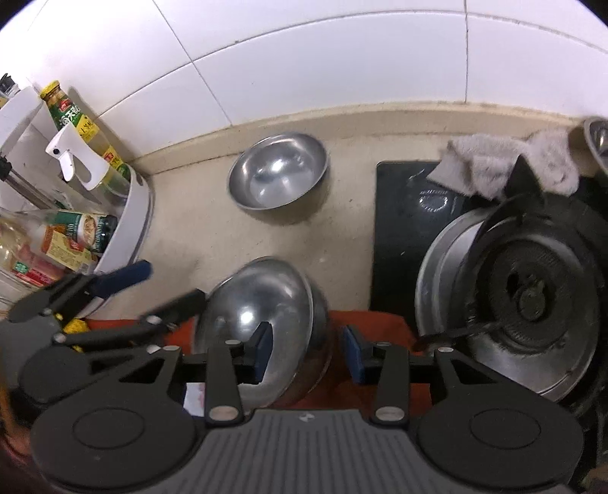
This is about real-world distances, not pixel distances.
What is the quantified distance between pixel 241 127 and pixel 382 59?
0.219 m

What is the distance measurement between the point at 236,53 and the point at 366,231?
264mm

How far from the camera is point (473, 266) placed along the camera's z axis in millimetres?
212

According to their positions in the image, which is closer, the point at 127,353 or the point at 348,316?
the point at 127,353

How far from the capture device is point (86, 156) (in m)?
0.285

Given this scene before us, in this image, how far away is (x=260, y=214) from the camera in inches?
10.86

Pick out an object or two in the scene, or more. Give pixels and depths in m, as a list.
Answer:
- burner (528, 296): 0.179 m
- black gas stove (403, 228): 0.267 m
- grey rag (505, 167): 0.206 m
- orange cloth (384, 323): 0.221 m
- white rack (129, 224): 0.356 m

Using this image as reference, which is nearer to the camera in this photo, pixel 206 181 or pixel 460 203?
pixel 460 203

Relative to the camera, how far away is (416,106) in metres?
0.291

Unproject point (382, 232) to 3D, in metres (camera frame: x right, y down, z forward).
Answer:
(0.076, -0.030, 0.272)

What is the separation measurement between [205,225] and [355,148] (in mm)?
221

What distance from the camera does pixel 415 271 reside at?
244 millimetres

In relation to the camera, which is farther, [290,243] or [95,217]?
[95,217]

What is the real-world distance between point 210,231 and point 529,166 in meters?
0.362

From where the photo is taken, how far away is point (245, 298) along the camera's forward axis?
0.180 metres

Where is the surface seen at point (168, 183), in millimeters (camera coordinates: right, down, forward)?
(-241, -139, 440)

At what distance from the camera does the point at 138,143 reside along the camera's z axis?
41.4 centimetres

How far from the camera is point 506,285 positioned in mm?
188
